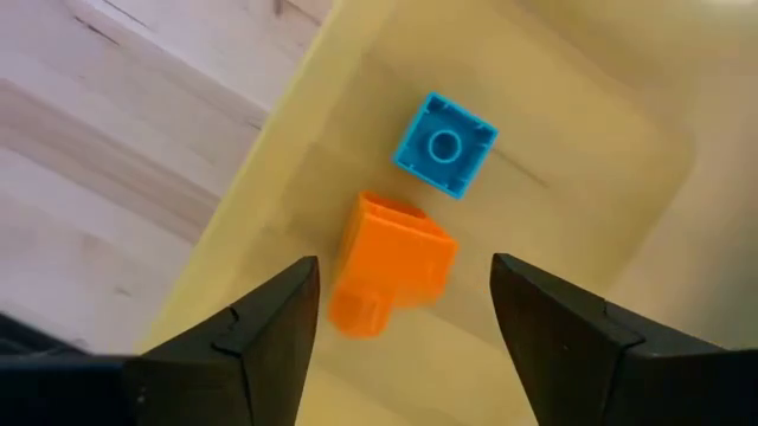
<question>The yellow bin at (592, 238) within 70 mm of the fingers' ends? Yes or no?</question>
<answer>no</answer>
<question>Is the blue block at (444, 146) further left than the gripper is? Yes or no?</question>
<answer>no</answer>
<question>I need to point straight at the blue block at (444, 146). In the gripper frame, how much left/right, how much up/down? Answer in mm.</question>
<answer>right 17 mm, up 25 mm</answer>
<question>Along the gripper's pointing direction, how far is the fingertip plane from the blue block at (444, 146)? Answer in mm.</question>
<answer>61 mm</answer>
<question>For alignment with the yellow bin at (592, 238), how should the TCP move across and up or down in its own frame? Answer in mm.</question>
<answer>right 99 mm, down 25 mm</answer>
